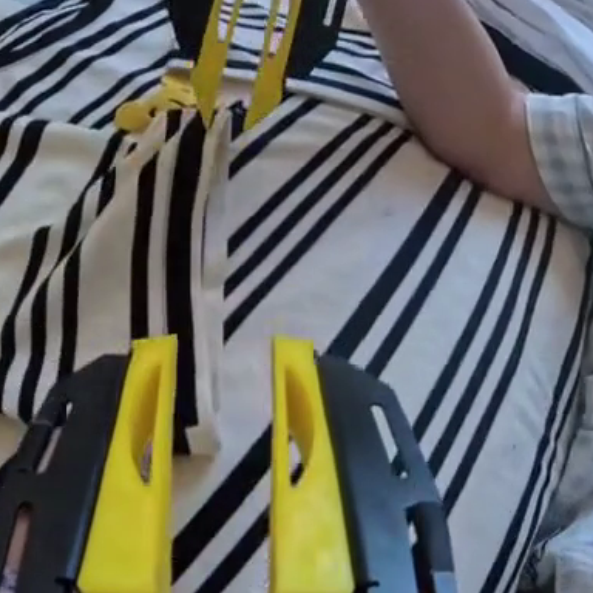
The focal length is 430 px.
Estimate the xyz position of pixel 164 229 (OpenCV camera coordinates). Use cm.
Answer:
(-6.8, -3.6, 21.6)

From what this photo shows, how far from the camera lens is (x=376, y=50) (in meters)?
0.36

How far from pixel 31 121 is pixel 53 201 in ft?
0.24

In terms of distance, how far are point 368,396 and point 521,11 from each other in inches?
19.17

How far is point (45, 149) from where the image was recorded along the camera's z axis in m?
0.24

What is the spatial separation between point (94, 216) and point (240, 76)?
0.525ft

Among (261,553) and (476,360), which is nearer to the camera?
(261,553)

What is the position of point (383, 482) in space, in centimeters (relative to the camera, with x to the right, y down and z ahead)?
(1.8, 3.5, 7.9)

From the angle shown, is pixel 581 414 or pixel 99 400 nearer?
pixel 99 400

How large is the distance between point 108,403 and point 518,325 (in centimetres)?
25.6

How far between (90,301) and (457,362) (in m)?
0.20

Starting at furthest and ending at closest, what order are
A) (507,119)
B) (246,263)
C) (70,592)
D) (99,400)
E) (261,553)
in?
(507,119) > (246,263) > (261,553) > (99,400) > (70,592)

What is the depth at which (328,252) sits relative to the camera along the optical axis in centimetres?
25.8

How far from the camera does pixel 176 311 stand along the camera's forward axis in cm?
20.9

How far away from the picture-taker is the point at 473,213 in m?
0.30

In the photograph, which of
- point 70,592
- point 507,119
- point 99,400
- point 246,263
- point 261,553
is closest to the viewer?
point 70,592

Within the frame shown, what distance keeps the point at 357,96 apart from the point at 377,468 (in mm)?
310

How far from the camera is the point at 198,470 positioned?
0.611ft

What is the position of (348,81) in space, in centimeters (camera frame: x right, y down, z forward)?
(4.6, -17.3, 32.9)

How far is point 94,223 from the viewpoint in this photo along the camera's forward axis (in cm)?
21.3

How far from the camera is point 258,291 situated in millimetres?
237

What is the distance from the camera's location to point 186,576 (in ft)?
0.53

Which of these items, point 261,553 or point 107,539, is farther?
point 261,553
